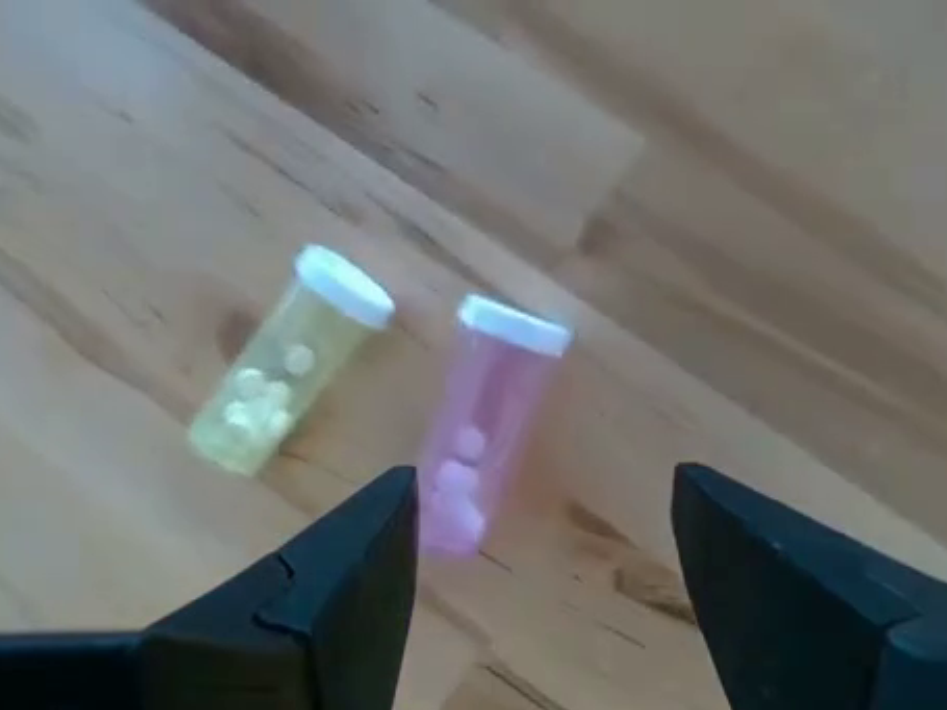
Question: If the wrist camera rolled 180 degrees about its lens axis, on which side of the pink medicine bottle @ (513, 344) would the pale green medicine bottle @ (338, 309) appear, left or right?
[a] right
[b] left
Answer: a

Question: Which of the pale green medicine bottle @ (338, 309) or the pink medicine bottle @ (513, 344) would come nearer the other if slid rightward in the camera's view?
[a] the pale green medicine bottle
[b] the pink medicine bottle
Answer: a

